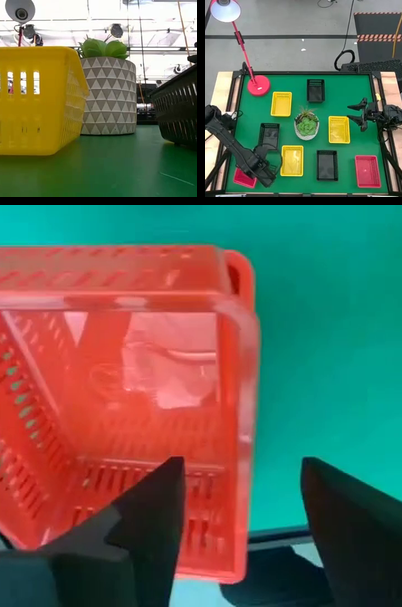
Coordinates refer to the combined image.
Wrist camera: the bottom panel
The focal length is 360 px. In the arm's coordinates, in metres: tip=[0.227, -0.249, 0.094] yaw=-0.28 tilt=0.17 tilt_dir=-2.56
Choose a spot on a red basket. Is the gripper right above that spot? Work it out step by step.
Red basket: pixel (73, 396)
Going straight down, the gripper lands at: (248, 359)
Error right in the picture ≈ -0.103 m
Error up in the picture ≈ -0.024 m
Picture right, in the arm's axes = (cos(yaw), sin(yaw)) = (cos(-0.28), sin(-0.28)) = (0.961, -0.276)
Picture up, in the arm's axes = (-sin(yaw), cos(yaw)) = (0.276, 0.961)
Move = error right · picture right + error up · picture up = -0.103 · (0.961, -0.276) + (-0.024) · (0.276, 0.961) = (-0.106, 0.005) m
Target = tip + move = (0.227, -0.249) + (-0.106, 0.005) = (0.121, -0.244) m
Length of the move = √((-0.106)² + 0.005²) = 0.106 m
Lined up (within 0.02 m)? 0.106 ≥ 0.02, so no
